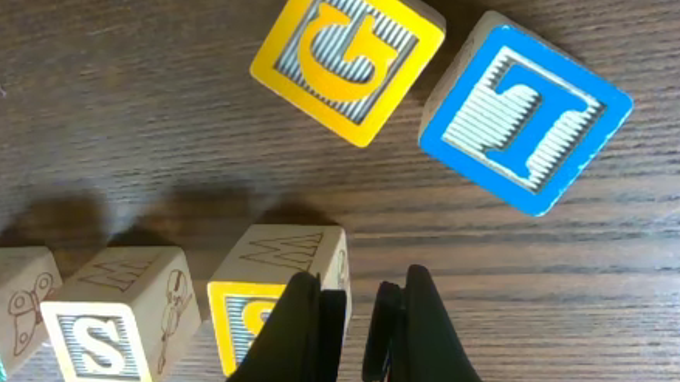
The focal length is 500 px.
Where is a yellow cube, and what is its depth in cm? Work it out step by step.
Pixel: (357, 34)
Edges: (285, 4), (409, 87)
Span in the image = sqrt((409 - 285)^2 + (87 - 4)^2) = 149 px
Real span ≈ 3.0 cm
Distance from the camera = focal length * real span / span in the image = 500 * 3.0 / 149 = 10.1 cm
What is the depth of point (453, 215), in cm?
13.9
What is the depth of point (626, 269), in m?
0.133
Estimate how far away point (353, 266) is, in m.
0.151
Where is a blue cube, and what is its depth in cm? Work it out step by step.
Pixel: (525, 115)
Edges: (479, 183), (563, 53)
Span in the image = sqrt((563 - 479)^2 + (183 - 53)^2) = 155 px
Real span ≈ 3.0 cm
Distance from the camera = focal length * real span / span in the image = 500 * 3.0 / 155 = 9.7 cm
